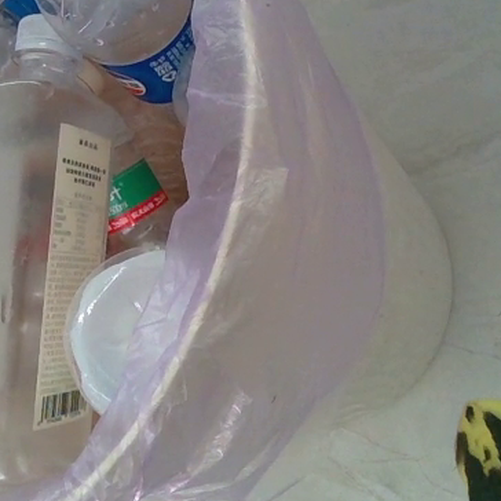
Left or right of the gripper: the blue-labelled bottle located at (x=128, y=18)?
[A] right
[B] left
[B] left

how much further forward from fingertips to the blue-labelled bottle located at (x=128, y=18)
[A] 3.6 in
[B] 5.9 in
[B] 5.9 in

